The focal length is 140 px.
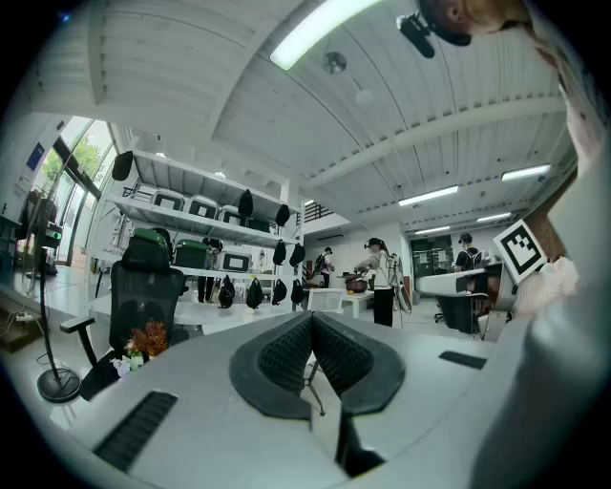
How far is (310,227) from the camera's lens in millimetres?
5365

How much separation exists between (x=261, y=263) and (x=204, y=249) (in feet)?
10.880

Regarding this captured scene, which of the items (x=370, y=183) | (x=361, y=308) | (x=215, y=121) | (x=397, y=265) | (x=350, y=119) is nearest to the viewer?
(x=215, y=121)

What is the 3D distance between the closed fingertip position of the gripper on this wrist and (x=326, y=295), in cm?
168.8

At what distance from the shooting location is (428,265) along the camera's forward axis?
16.184 ft

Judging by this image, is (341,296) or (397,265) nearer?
(341,296)

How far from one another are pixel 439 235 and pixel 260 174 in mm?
6755

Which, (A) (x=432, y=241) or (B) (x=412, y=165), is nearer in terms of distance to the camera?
(B) (x=412, y=165)

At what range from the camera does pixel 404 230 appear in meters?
4.887

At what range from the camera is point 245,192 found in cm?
126.0

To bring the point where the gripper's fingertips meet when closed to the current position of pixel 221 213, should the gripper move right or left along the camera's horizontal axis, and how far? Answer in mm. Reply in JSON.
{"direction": "left", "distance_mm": 848}

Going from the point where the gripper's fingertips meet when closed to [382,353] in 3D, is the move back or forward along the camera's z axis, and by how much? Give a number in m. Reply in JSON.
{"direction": "back", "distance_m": 0.057}

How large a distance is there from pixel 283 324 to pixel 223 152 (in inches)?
93.01

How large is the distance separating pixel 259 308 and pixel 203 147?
2.231m

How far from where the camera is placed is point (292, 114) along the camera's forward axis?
1451 millimetres

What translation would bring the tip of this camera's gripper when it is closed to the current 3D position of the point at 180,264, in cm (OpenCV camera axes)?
(-103.6, 11.9, 82.8)

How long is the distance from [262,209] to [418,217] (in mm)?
4843

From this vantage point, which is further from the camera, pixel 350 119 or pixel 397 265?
pixel 397 265

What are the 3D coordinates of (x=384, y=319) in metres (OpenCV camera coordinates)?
(1.140, 1.154, 1.876)

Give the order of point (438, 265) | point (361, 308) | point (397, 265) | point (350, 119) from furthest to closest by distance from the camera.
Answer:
point (438, 265)
point (361, 308)
point (397, 265)
point (350, 119)

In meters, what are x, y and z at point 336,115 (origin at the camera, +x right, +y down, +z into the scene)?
(0.351, -1.595, 1.435)

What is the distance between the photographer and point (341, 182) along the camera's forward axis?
2.815m

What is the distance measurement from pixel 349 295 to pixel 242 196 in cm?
186.9

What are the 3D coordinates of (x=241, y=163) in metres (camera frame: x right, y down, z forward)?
(-1.003, -1.182, 1.885)

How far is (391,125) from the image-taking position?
1442 millimetres

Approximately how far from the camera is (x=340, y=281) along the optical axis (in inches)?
190.78

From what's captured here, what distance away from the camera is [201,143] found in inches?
57.63
